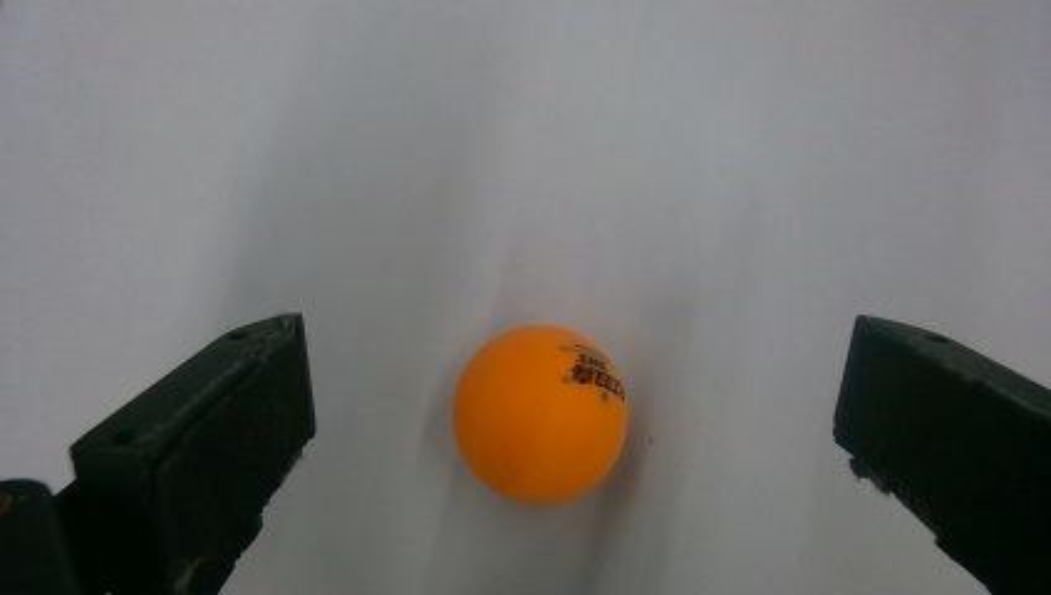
| the orange ping-pong ball at pixel (539,412) - width | 3.9 centimetres |
| the orange ping-pong ball at pixel (539,412) observed depth | 11.4 centimetres |
